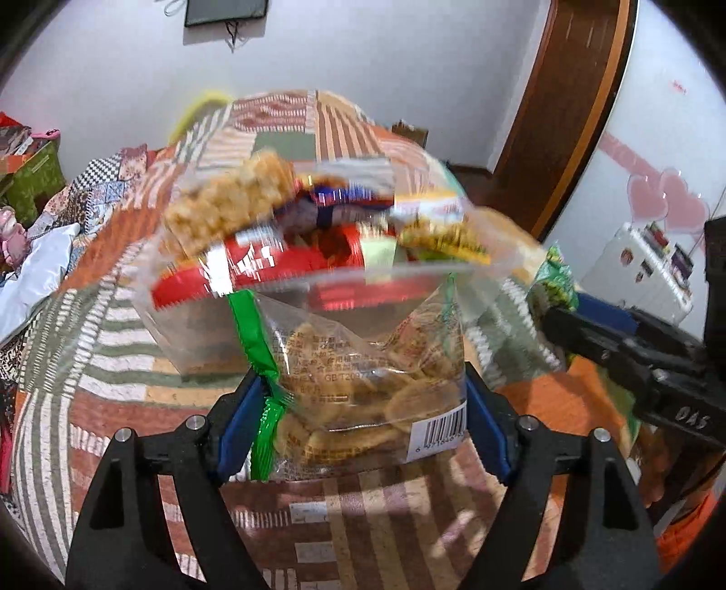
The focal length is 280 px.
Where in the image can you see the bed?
(114, 326)

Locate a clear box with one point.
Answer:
(191,336)

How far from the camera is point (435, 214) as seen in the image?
192 mm

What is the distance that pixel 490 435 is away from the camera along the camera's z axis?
74 millimetres

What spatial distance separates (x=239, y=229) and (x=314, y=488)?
14.7cm

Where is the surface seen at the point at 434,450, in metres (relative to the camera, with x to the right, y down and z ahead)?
(0.027, 0.061, 0.093)

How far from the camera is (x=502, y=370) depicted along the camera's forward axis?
194mm

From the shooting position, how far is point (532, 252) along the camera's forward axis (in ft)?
1.176

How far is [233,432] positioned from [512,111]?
2502mm

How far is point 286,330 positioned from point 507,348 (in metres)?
0.189

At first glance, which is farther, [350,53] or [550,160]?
[550,160]

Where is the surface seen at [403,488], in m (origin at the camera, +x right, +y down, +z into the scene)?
(0.022, 0.109, 0.127)

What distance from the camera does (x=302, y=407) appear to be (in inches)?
3.51

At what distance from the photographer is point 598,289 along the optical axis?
692 millimetres

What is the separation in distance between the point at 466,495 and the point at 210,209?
0.696 feet

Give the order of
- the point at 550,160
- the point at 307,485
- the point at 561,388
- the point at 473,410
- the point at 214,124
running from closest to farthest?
1. the point at 473,410
2. the point at 307,485
3. the point at 561,388
4. the point at 214,124
5. the point at 550,160

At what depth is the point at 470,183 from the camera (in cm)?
200.2

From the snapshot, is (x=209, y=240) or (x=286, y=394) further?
(x=209, y=240)

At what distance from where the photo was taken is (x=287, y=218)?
0.597ft
